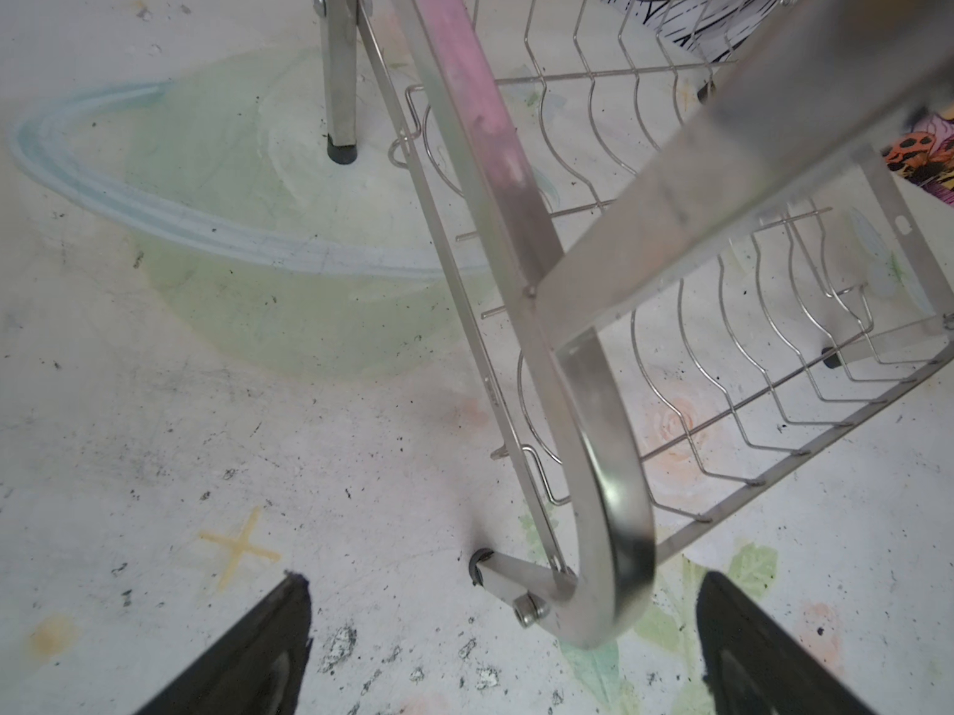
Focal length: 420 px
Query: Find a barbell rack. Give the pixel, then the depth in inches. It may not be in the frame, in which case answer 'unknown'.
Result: unknown
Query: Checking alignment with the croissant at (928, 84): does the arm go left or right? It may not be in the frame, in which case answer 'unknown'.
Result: unknown
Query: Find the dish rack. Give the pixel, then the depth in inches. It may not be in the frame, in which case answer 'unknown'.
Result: (610, 506), 3.6 inches
